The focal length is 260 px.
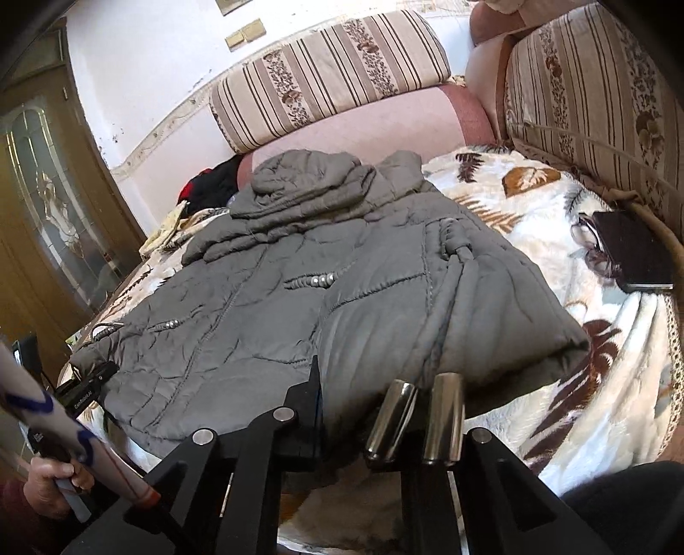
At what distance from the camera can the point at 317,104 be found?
0.63m

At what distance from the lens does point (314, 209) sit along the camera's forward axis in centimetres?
37.3

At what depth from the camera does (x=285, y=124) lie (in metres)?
0.67

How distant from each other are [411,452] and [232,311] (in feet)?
0.80

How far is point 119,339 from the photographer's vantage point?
31.9 cm

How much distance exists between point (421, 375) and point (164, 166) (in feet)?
4.79

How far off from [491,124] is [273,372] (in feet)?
2.61

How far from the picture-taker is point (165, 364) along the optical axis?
244 millimetres

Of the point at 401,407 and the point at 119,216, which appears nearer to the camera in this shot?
the point at 401,407

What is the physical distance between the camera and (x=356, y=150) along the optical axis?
63.3 cm

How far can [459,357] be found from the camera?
0.08 m

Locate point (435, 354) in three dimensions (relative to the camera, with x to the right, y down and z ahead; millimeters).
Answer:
(33, 21, 84)

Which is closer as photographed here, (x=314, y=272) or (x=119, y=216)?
(x=314, y=272)

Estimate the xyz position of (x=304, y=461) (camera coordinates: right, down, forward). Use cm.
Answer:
(-1.0, 4.9, 6.5)

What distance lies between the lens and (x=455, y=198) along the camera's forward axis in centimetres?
36.0

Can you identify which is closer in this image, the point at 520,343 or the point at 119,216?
the point at 520,343

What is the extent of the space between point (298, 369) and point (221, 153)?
1132mm

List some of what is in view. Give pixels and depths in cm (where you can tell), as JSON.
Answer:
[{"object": "black case", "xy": [629, 252]}, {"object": "blanket", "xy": [556, 205], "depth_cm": 24.9}]
